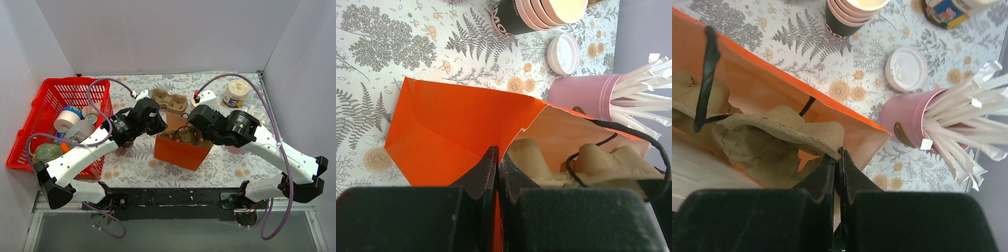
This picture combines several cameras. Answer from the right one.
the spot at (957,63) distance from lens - 18.9 inches
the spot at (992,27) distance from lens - 19.5 inches
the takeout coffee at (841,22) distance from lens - 12.8 inches
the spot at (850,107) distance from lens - 17.0 inches
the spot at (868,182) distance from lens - 3.4 inches
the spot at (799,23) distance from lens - 15.8 inches
